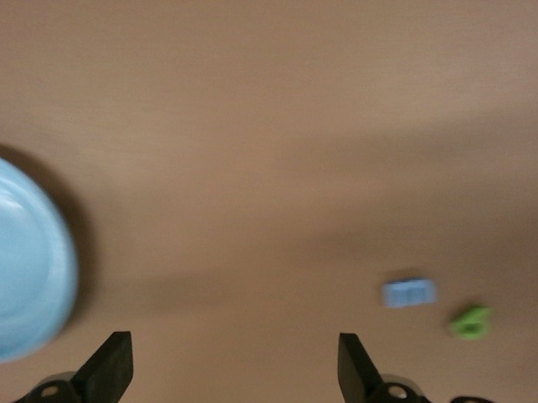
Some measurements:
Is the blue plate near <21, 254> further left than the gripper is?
yep
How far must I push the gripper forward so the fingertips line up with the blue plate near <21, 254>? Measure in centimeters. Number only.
15.3
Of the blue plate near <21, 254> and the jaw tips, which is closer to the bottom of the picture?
the jaw tips
